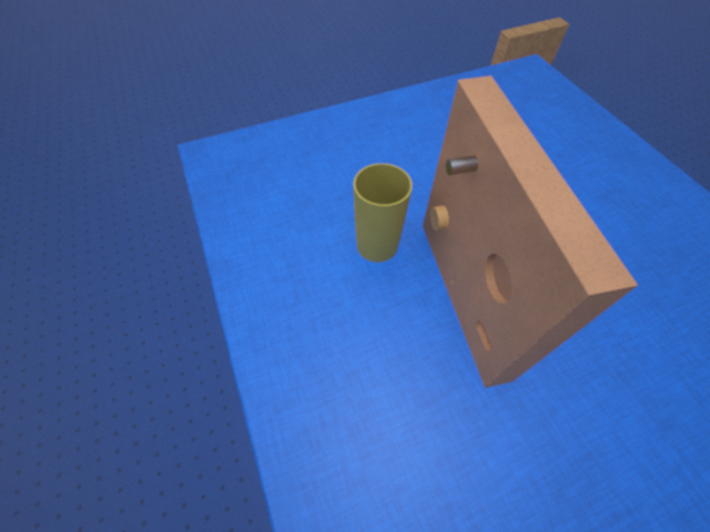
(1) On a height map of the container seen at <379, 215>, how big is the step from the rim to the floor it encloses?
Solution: 8.7 centimeters
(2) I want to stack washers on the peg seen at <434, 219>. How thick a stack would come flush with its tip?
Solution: 0.9 centimeters
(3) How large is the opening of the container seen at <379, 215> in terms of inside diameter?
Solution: 4.7 centimeters
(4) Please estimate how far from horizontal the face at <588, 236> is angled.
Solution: 0°
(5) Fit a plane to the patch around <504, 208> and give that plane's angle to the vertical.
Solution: 0°
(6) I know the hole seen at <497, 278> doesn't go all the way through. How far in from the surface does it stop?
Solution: 0.7 centimeters
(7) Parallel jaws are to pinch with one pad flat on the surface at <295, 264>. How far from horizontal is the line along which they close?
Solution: 90°
